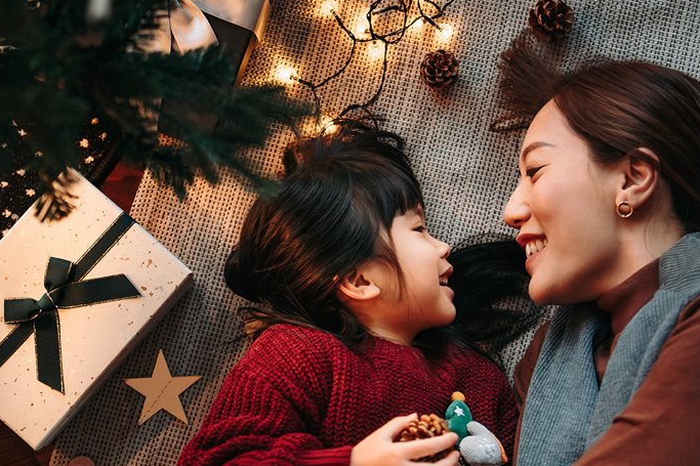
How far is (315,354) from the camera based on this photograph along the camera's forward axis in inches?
48.0

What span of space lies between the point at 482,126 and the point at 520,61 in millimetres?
127

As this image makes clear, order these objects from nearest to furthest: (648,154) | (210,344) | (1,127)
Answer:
(1,127) → (648,154) → (210,344)

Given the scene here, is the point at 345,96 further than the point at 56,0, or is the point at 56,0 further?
the point at 345,96

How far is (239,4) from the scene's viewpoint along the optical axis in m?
1.36

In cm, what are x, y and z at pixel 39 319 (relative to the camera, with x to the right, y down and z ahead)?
(-46, 13, 133)

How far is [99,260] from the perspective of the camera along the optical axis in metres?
1.35

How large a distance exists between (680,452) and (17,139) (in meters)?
0.77

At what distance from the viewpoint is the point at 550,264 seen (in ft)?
3.94

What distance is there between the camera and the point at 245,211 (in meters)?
1.47

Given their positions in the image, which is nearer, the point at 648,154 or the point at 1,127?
the point at 1,127

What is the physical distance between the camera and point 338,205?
49.7 inches

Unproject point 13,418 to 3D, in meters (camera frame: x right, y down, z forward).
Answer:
(-0.49, 0.27, 1.32)

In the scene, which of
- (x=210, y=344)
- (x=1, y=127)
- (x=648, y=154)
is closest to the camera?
(x=1, y=127)

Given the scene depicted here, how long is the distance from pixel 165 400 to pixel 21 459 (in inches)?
9.6

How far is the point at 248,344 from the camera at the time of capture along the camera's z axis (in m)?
1.44

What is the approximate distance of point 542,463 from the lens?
1.21m

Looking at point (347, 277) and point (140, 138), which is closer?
point (140, 138)

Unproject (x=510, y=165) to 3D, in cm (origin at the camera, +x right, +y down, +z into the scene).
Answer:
(26, -11, 147)

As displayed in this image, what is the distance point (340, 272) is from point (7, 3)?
715mm

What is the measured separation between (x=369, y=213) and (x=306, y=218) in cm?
9

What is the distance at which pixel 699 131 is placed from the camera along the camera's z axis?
3.98ft

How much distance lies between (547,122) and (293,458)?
0.56 metres
